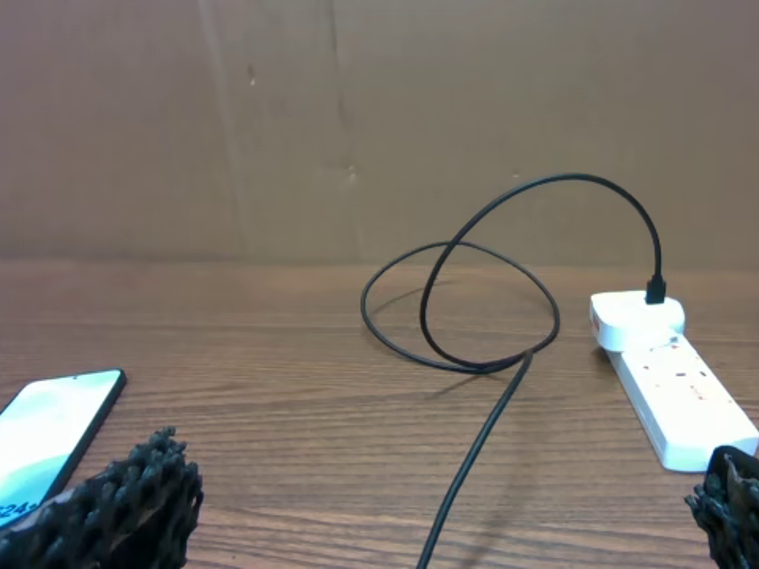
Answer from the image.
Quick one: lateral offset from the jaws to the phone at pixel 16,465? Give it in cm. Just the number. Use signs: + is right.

-29.2

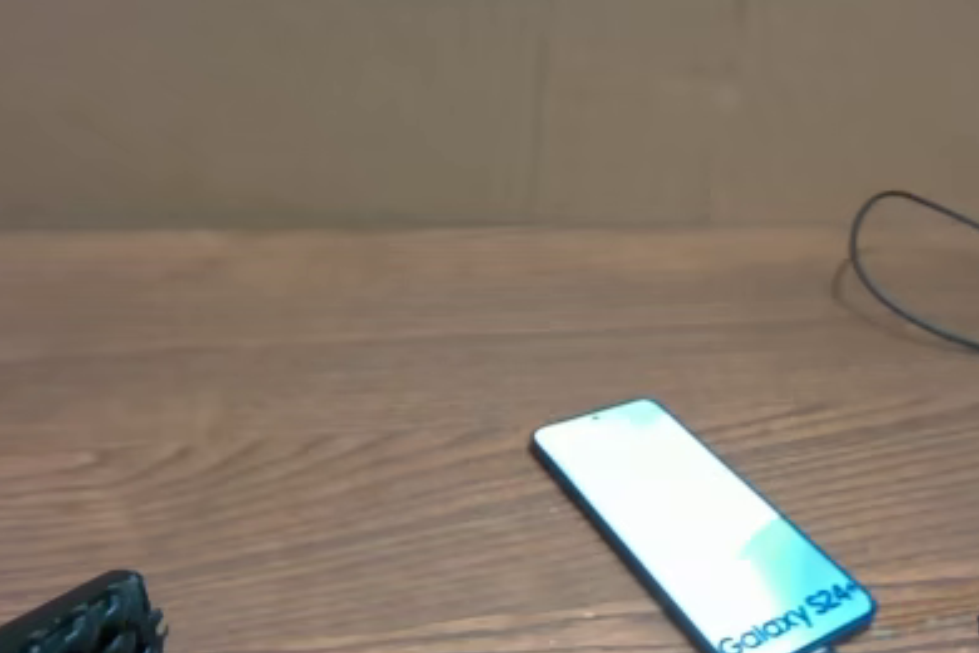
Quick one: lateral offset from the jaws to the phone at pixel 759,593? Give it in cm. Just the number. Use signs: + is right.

8.1

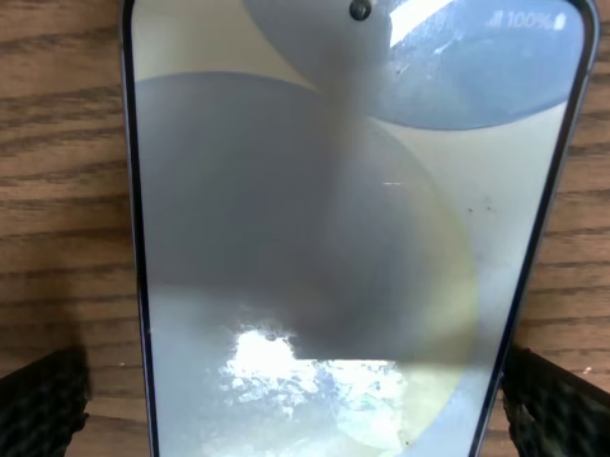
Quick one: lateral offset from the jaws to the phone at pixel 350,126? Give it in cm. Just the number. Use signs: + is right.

1.2

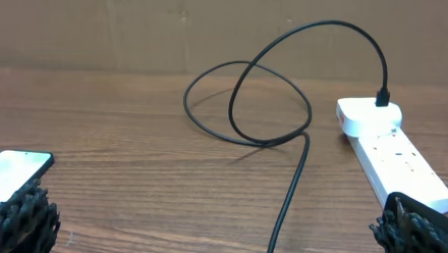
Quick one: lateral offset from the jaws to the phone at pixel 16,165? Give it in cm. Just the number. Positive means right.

-24.9

